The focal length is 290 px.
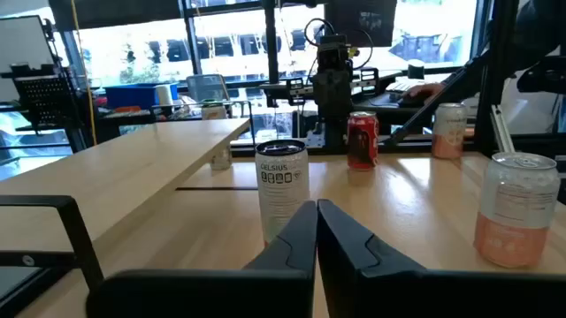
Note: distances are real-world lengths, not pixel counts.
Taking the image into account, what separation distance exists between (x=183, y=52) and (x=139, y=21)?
1.805 ft

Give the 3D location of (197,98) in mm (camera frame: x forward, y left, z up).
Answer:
(3218, 990, 716)

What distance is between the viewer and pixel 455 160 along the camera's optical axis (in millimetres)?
646

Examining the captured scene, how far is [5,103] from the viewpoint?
3.247m

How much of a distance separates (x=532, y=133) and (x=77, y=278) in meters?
0.992

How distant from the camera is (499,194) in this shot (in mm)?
304

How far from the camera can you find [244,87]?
3378mm

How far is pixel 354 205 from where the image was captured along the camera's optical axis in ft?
1.595

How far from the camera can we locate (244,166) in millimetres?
711

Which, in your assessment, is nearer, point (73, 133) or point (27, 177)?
point (27, 177)

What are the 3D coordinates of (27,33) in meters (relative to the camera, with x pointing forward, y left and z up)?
(2.608, 2.368, 1.186)

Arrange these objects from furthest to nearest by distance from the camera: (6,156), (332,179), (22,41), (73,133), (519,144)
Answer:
1. (6,156)
2. (22,41)
3. (73,133)
4. (519,144)
5. (332,179)

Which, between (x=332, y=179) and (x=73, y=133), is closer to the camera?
(x=332, y=179)

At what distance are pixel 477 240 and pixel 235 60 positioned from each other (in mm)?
3293

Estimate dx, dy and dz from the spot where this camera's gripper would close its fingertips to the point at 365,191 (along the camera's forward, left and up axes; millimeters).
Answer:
(425, -139, -35)

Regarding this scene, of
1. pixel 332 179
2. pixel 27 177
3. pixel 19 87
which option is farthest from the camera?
pixel 19 87

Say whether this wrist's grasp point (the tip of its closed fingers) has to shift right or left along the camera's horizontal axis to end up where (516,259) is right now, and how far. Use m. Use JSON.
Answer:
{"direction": "right", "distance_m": 0.244}

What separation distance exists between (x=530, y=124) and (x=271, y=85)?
3.146 m

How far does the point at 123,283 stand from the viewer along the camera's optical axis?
3.5cm

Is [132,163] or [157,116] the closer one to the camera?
[132,163]

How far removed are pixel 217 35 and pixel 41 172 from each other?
3248 mm

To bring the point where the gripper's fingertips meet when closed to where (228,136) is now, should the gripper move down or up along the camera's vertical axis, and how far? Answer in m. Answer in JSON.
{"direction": "up", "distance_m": 0.056}

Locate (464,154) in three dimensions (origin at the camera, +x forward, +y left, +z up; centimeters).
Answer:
(67.9, -42.8, 1.9)

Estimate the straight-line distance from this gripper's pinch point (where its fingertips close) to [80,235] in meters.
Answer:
0.144

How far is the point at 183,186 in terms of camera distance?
616mm

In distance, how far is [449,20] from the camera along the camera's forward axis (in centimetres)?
294.0

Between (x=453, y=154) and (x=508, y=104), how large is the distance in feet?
10.208
